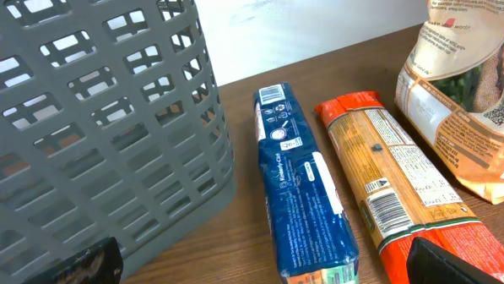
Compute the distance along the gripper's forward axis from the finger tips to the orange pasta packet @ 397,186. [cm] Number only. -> 14.7
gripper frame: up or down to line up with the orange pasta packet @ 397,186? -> down
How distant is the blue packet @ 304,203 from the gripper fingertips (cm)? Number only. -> 12.3
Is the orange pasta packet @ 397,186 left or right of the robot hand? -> right
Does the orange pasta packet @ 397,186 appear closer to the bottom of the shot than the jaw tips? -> no
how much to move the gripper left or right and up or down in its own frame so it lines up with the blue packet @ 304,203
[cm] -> right: 2.8 / down: 5.5
